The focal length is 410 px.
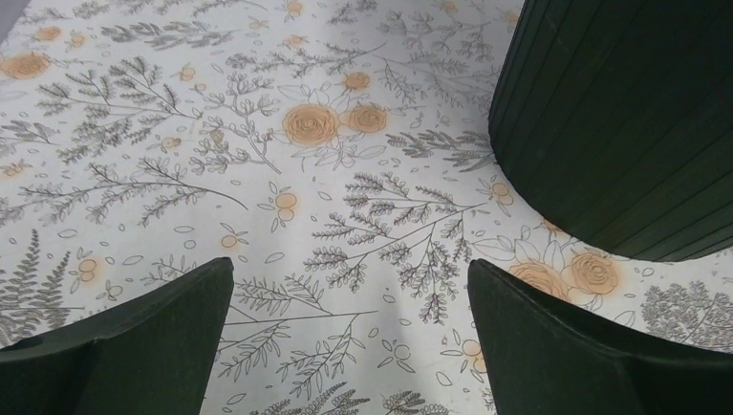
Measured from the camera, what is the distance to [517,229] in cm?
25.4

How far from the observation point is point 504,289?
11.6 centimetres

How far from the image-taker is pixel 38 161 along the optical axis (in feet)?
0.84

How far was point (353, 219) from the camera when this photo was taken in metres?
0.25

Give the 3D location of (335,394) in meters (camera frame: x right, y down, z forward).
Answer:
(-0.015, 0.091, 0.197)

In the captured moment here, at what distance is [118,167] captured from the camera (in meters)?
0.26

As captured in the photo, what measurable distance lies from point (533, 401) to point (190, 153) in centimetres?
24.5

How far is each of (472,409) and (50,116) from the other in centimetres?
32.4

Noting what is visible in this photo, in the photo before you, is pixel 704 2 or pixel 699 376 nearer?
pixel 699 376

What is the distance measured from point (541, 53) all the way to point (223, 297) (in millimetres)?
190

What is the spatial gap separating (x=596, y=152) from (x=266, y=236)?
182mm

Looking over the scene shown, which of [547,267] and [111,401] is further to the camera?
[547,267]

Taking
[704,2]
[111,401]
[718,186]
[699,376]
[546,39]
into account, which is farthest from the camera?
[546,39]

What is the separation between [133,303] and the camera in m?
0.10

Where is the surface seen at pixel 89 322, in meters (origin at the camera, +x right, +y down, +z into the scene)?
(-0.061, 0.025, 0.087)

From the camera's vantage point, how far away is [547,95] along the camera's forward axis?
0.704 ft

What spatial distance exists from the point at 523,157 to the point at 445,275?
0.285ft

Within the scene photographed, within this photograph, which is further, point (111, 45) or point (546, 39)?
point (111, 45)

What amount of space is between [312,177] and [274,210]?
0.111ft

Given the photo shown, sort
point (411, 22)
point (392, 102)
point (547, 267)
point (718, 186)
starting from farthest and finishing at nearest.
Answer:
point (411, 22)
point (392, 102)
point (547, 267)
point (718, 186)

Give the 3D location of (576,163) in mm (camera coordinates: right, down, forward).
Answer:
(111, -23, 219)

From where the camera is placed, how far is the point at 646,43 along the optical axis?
0.16 metres

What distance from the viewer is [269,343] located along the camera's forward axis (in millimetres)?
207
